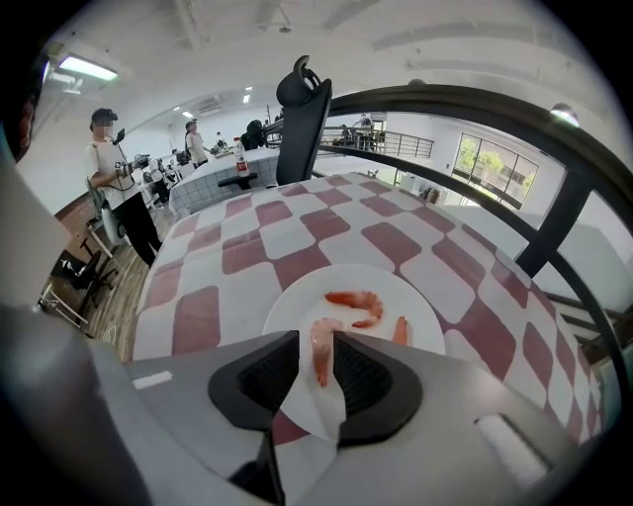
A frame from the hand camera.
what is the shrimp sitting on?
a white plate

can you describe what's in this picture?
a gripper reaches toward shrimp on a white plate on a checked tablecloth, with people and office chairs in a bright room behind.

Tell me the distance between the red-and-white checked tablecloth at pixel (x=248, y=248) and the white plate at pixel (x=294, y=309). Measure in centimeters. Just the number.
12.3

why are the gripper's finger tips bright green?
they're actually black

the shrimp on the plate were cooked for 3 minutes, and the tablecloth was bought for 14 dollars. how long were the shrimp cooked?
the shrimp were cooked for 3 minutes.

